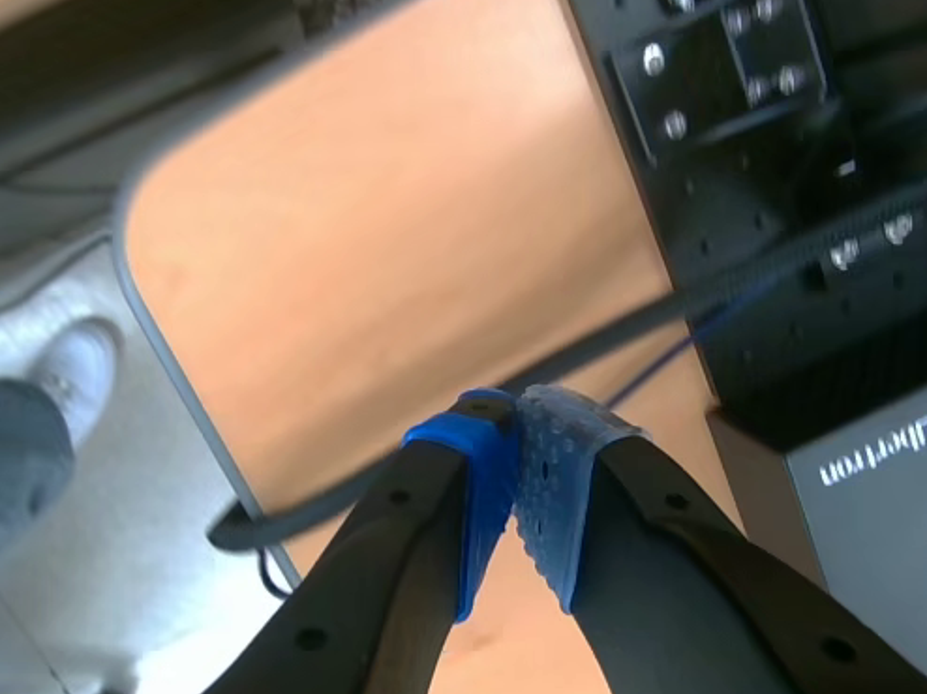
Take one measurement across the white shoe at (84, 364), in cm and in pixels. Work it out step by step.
Actual size ≈ 13.2 cm
Edges: (57, 406), (110, 327)
Size in pixels = sqrt((110 - 57)^2 + (406 - 327)^2) = 95 px
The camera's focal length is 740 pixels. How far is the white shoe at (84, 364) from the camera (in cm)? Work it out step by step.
Depth = focal length * actual size / size in pixels = 740 * 13.2 / 95 = 102.8 cm
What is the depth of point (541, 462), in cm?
12.1
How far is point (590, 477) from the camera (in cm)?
10.4
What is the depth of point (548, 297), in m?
0.372
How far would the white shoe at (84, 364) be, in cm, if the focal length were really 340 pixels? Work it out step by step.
Depth = focal length * actual size / size in pixels = 340 * 13.2 / 95 = 47.2 cm
